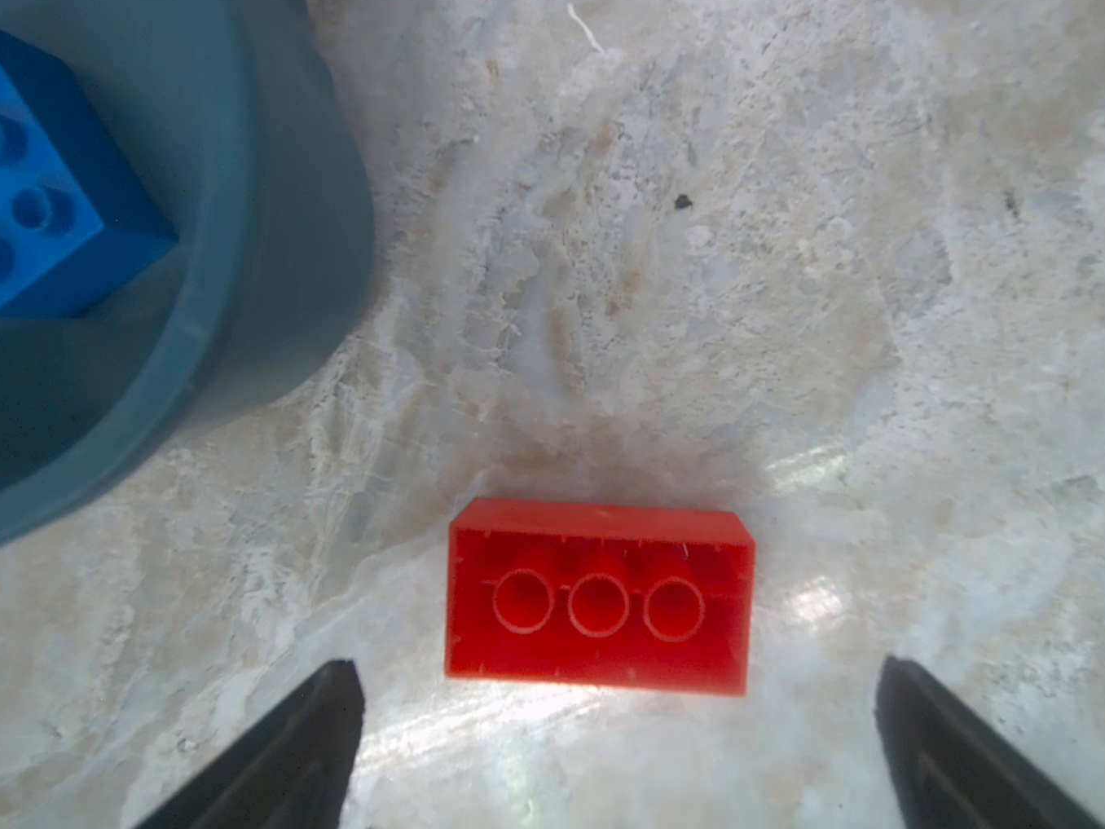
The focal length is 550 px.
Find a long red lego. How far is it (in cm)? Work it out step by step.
Position in the image: (592, 594)
Edge pixels: (448, 585), (750, 605)
Apparent span = sqrt((750 - 448)**2 + (605 - 585)**2) = 303 px
Real span ~ 6.4 cm
Distance from the camera = focal length * real span / apparent span = 550 * 6.4 / 303 = 11.6 cm
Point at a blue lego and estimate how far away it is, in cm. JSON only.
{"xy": [1, 156], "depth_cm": 11.0}
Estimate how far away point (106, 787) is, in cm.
14.3
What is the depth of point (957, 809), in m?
0.076
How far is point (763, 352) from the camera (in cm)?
13.5
